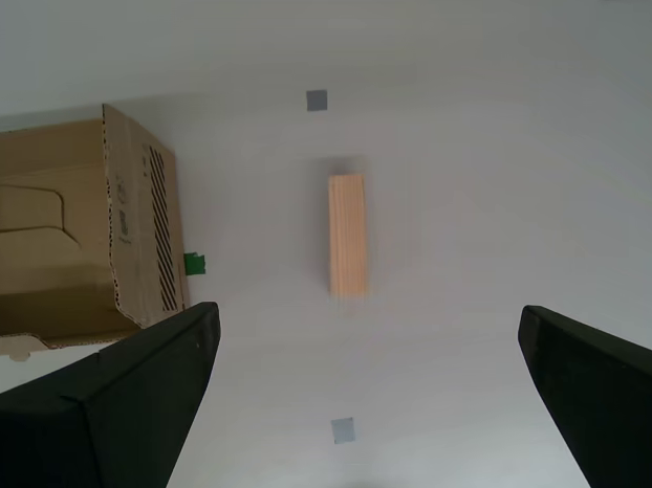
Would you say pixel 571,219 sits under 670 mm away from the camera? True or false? true
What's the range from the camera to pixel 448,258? 459 mm
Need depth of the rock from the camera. not in view
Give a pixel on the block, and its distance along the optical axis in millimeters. 348,235, 404 mm
